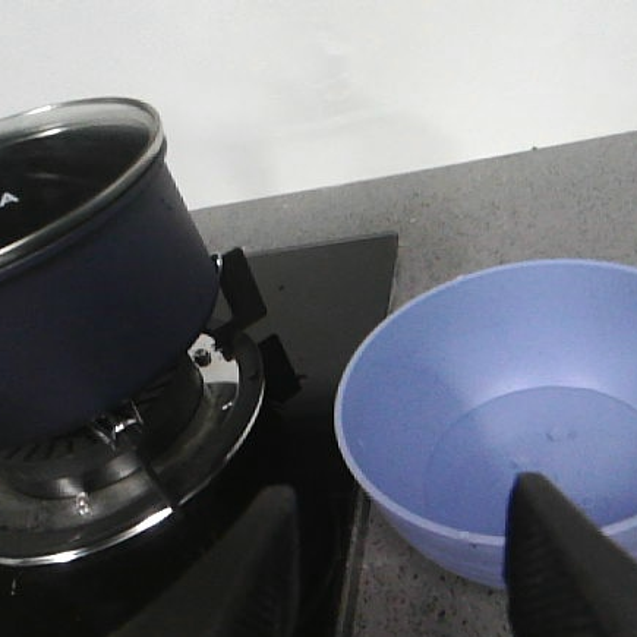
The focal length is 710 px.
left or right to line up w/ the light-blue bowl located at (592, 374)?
Right.

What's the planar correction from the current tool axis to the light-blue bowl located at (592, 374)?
87 millimeters right; 59 millimeters down.

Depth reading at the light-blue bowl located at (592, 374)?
324 millimeters.

